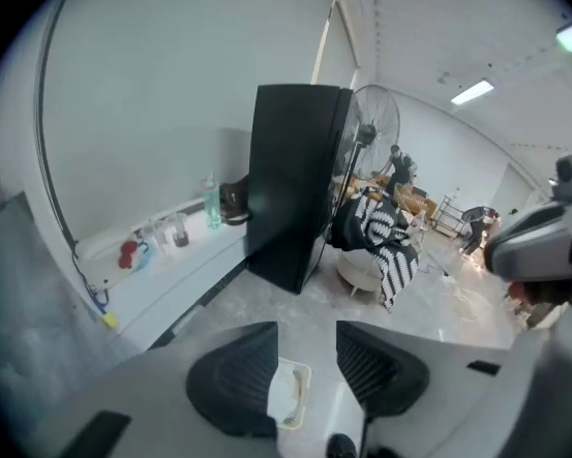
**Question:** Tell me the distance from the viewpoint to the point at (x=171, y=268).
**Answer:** Approx. 21.6 inches.

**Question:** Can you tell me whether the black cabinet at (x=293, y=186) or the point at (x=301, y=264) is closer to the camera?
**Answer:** The black cabinet at (x=293, y=186).

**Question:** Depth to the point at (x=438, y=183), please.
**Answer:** Approx. 107.2 inches.

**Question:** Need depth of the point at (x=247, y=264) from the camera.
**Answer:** Approx. 42.4 inches.

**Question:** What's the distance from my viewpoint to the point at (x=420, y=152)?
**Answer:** Approx. 107.7 inches.

